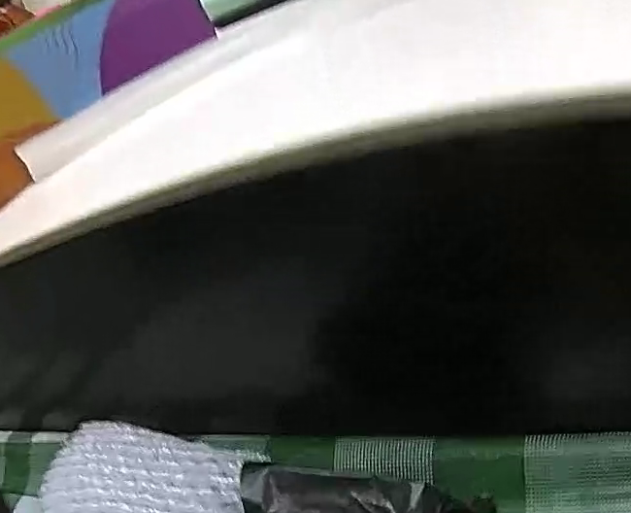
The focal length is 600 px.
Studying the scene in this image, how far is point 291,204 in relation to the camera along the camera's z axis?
0.13 meters

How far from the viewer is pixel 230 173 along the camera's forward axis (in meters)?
0.14

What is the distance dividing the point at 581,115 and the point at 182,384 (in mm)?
149

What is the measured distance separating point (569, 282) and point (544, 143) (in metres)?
0.03

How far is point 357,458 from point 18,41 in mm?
263

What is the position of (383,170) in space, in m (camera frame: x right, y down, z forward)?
(0.013, -0.018, 0.119)

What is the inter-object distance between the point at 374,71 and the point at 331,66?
0.03 metres

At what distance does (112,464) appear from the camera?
182 millimetres

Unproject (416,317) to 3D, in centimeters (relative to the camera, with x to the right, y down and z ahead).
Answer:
(2.4, 1.4, 14.0)

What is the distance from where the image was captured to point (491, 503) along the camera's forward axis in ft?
0.47

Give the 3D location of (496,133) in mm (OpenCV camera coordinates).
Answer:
(32, -24, 106)

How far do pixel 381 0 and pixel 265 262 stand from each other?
7.63 inches

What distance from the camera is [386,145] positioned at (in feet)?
0.38

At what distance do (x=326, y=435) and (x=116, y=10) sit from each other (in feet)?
0.94

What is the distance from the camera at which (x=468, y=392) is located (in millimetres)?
150

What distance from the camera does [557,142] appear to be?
0.10 metres

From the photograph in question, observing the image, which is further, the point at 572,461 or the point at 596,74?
the point at 572,461

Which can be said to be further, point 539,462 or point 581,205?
point 539,462

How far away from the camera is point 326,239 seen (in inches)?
5.33

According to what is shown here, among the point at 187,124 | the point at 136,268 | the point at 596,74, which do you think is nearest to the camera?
the point at 596,74

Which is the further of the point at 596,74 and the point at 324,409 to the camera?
the point at 324,409

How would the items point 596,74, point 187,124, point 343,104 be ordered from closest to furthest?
point 596,74 → point 343,104 → point 187,124

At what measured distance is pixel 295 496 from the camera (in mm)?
143
